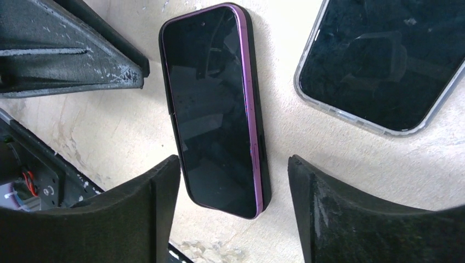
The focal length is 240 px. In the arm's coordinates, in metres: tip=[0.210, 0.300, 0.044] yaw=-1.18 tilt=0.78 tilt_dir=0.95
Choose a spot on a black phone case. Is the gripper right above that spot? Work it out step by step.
Black phone case: at (259, 120)
Going straight down, the gripper lands at: (245, 152)
Error right in the image: about 0.005 m
Error up in the image: about 0.021 m
Image right, in the arm's axes = (cos(yaw), sin(yaw)) = (cos(-1.18), sin(-1.18)) = (0.381, -0.925)
Image up, in the arm's axes = (-sin(yaw), cos(yaw)) = (0.925, 0.381)
Move = error right * image right + error up * image up = 0.005 * (0.381, -0.925) + 0.021 * (0.925, 0.381) = (0.021, 0.003) m
Goal = tip + move = (0.210, 0.300) + (0.021, 0.003) = (0.231, 0.303) m
Length of the move = sqrt(0.021^2 + 0.003^2) = 0.021 m
Lined up (within 0.02 m)? 0.021 >= 0.02, so no
